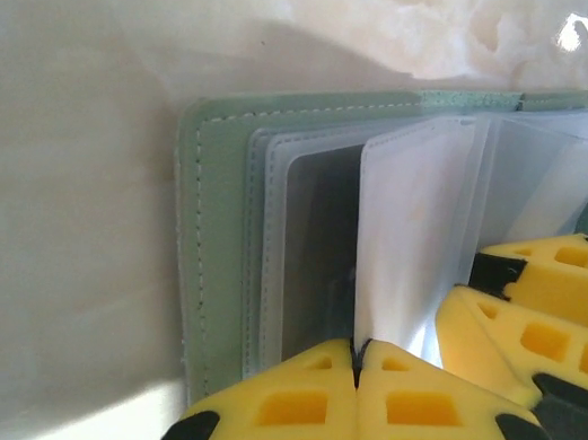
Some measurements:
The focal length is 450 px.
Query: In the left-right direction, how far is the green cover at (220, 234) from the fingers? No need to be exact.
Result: Left 1 inch
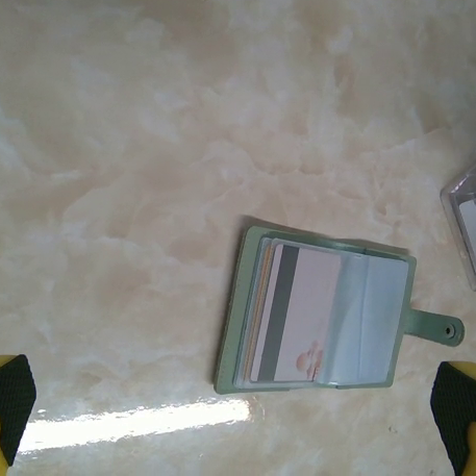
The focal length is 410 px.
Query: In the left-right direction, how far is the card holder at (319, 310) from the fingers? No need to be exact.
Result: Right 2 inches
